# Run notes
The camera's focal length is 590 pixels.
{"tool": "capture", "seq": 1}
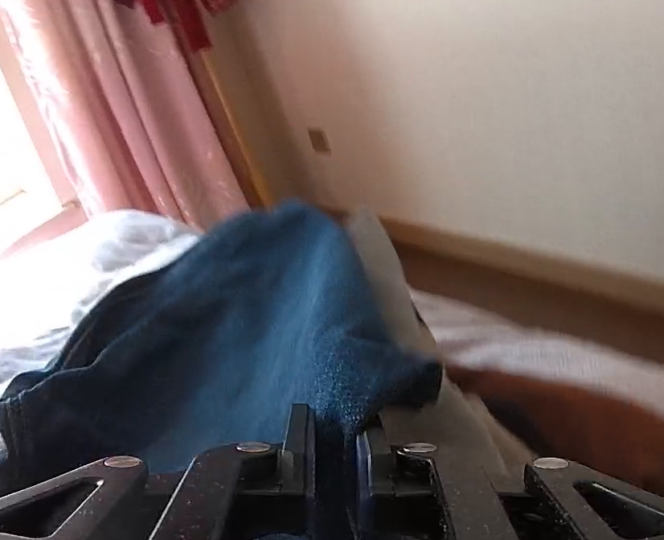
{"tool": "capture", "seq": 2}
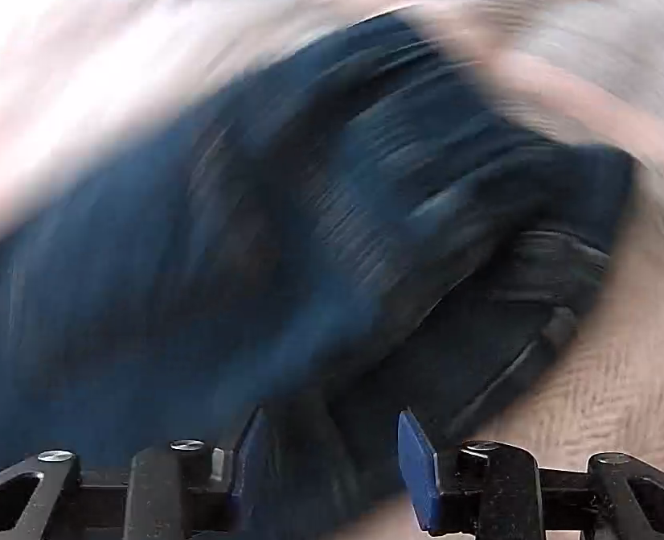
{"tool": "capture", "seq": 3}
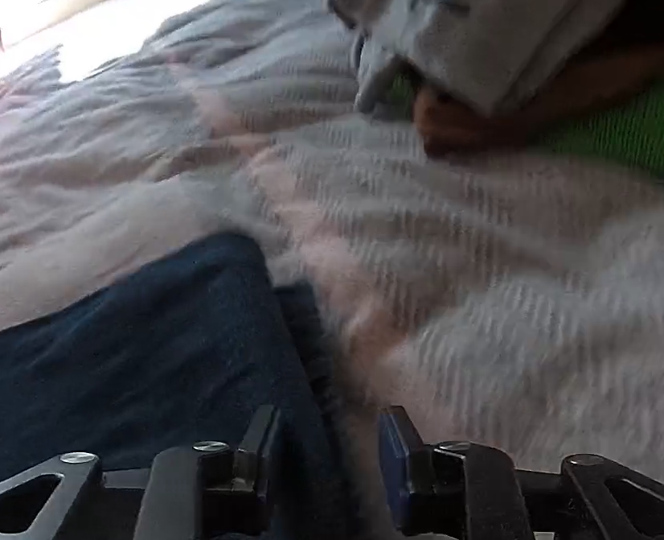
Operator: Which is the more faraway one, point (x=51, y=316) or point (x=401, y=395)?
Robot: Point (x=51, y=316).
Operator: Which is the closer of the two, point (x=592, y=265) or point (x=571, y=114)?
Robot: Point (x=592, y=265).
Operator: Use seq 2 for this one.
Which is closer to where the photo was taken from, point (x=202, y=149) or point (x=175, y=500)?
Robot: Point (x=175, y=500).
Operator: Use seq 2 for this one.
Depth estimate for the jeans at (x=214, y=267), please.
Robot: 0.26 m.
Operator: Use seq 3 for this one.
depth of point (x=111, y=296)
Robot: 0.27 m.
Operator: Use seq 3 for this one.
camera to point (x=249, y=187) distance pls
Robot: 0.41 m.
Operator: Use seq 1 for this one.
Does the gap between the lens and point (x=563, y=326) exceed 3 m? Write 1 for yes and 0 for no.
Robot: 0
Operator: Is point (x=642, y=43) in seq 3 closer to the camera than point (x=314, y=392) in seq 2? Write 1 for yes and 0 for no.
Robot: 0
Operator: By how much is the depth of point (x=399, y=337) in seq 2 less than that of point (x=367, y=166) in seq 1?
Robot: 1.74 m.
